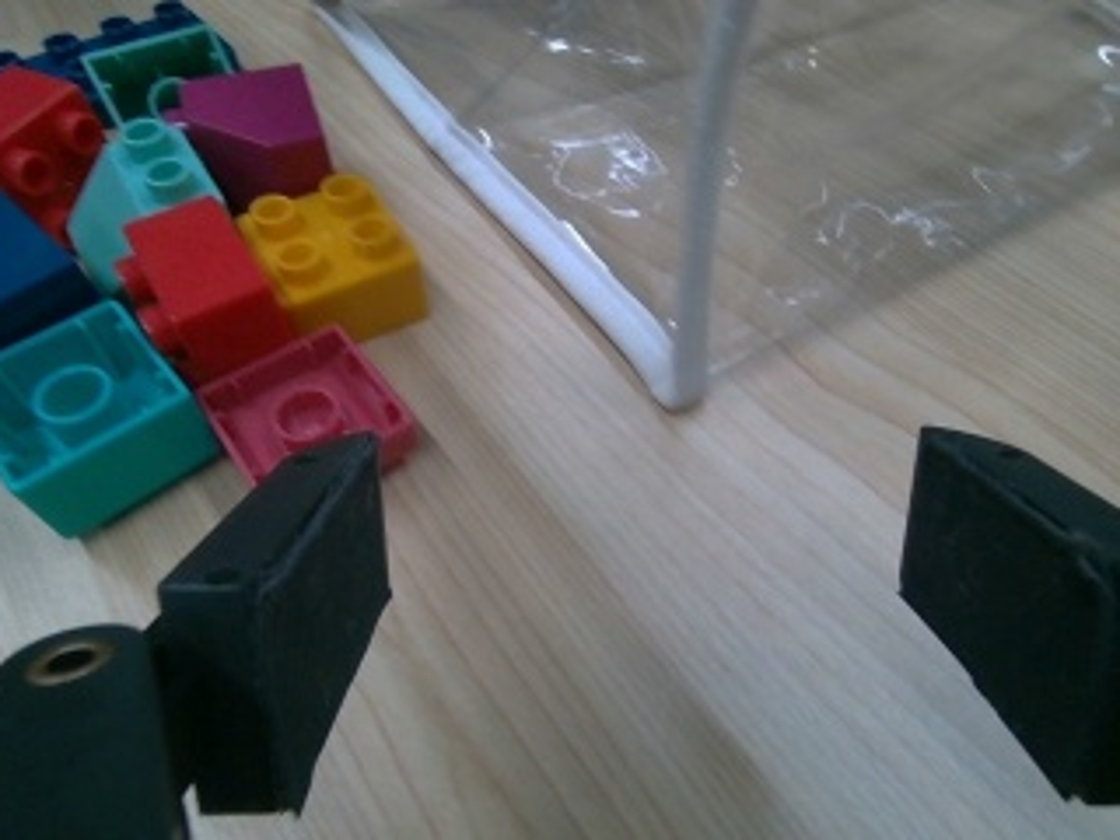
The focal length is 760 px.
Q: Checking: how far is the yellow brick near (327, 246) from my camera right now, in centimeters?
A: The yellow brick near (327, 246) has a depth from the camera of 16.5 centimeters.
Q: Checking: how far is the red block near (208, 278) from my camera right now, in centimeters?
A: The red block near (208, 278) has a depth from the camera of 14.4 centimeters.
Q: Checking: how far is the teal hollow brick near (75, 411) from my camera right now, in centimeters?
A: The teal hollow brick near (75, 411) has a depth from the camera of 14.0 centimeters.
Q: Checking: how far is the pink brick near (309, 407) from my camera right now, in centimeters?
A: The pink brick near (309, 407) has a depth from the camera of 15.3 centimeters.
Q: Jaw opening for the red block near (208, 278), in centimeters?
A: The breadth of the red block near (208, 278) is about 2.4 centimeters.
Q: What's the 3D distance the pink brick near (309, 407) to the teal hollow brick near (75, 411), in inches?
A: The segment joining the pink brick near (309, 407) and the teal hollow brick near (75, 411) has a length of 1.6 inches.
